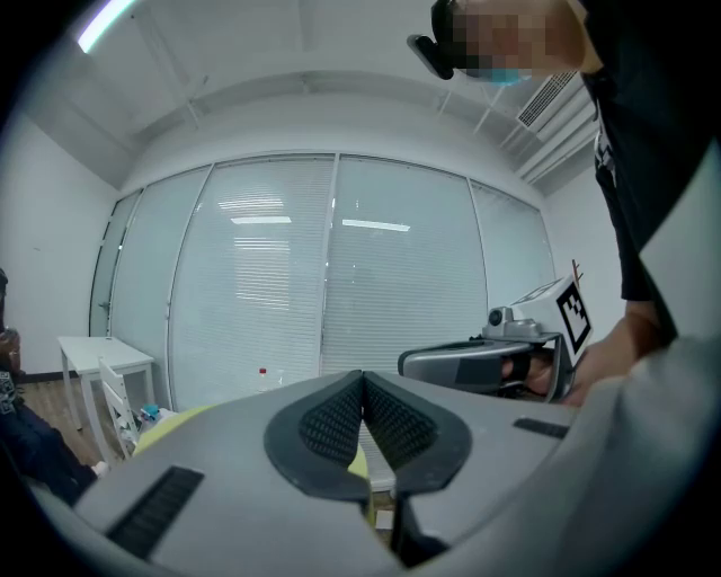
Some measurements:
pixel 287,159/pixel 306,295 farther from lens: Pixel 287,159.
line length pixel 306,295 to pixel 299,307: 7.7 cm.
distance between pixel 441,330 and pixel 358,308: 51.8 cm.
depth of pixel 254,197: 100.2 cm.
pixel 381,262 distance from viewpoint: 99.4 cm.
